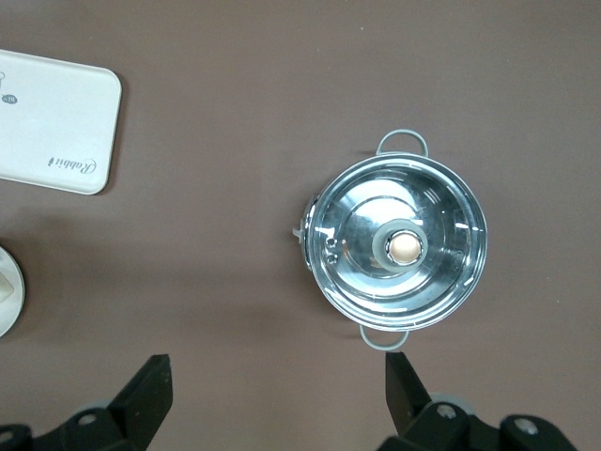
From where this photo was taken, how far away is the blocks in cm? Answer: Not in the image.
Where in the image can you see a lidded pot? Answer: (400, 243)
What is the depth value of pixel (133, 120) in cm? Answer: Approx. 63.3 cm.
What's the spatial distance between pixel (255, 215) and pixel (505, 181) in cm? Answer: Approx. 42.7 cm.
